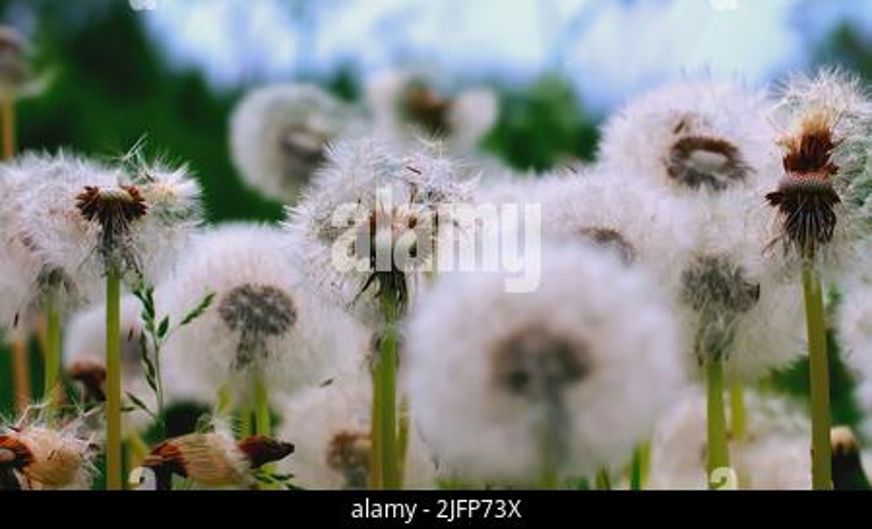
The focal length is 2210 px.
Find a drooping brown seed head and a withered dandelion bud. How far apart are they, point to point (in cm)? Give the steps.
Drooping brown seed head: pixel (809, 188), depth ≈ 43.2 cm
Withered dandelion bud: pixel (214, 458), depth ≈ 43.0 cm
Offset across the image ≈ 12.7 cm
Depth offset = 43.2 - 43.0 = 0.2 cm
Straight-line distance = sqrt(offset across the image^2 + depth offset^2) = sqrt(12.7^2 + 0.2^2) = 12.7 cm
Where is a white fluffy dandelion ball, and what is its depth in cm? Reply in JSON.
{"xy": [541, 367], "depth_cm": 37.1}
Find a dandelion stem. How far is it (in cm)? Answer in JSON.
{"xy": [818, 378], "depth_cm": 42.7}
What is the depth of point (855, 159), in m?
0.444
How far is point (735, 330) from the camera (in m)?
0.469
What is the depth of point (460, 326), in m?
0.375
